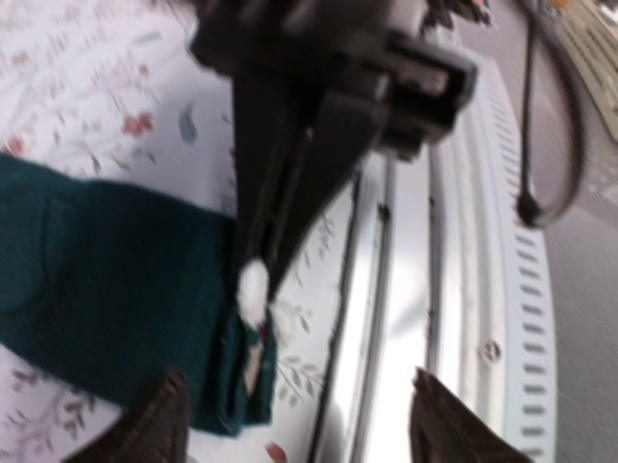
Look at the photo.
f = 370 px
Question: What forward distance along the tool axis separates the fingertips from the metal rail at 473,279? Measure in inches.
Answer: 3.0 in

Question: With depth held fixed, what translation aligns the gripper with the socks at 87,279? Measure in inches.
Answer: Left 3.2 in, up 0.4 in

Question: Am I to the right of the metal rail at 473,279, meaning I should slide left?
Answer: No

